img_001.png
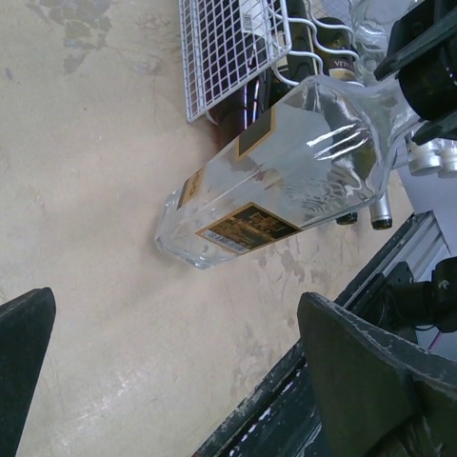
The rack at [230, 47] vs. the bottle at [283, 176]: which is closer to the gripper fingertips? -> bottle
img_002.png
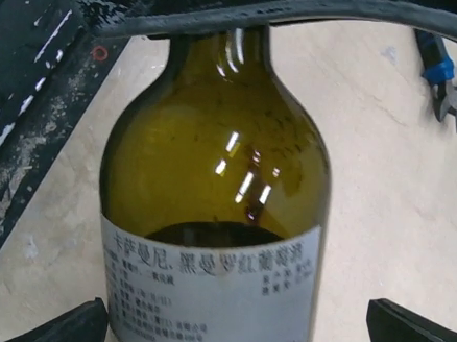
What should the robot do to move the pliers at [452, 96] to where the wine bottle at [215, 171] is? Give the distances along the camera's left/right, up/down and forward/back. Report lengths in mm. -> 184 left / 78 down / 267 back
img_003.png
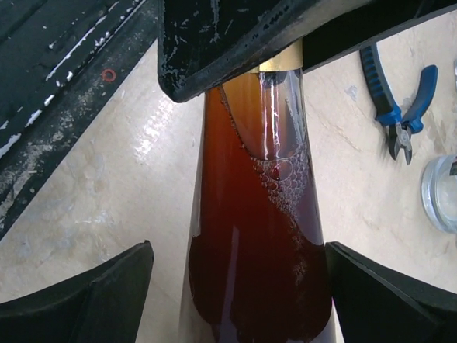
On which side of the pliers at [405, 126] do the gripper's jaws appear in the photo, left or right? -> left
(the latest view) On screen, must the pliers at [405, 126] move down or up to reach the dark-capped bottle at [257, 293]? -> down
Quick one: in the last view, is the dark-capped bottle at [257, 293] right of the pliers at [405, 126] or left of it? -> left
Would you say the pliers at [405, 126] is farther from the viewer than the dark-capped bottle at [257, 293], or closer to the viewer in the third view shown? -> farther
